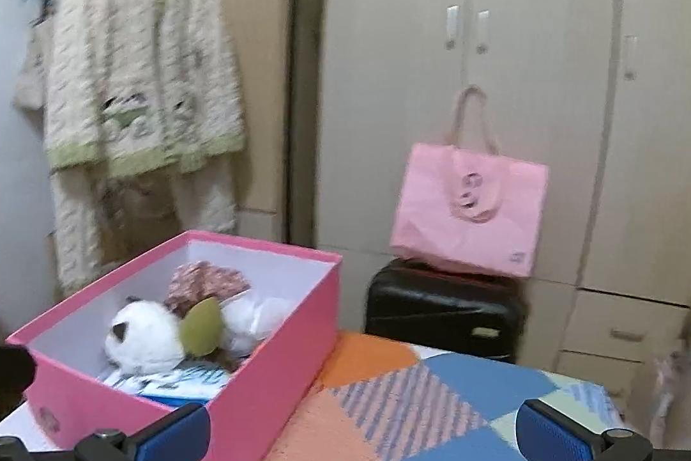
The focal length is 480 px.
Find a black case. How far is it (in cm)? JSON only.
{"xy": [413, 303], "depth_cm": 102.5}
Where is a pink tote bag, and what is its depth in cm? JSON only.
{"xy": [470, 211], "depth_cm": 101.2}
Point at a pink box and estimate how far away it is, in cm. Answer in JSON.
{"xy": [69, 401], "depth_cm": 30.4}
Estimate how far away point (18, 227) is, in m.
1.315
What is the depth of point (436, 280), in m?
1.056
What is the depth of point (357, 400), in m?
0.469
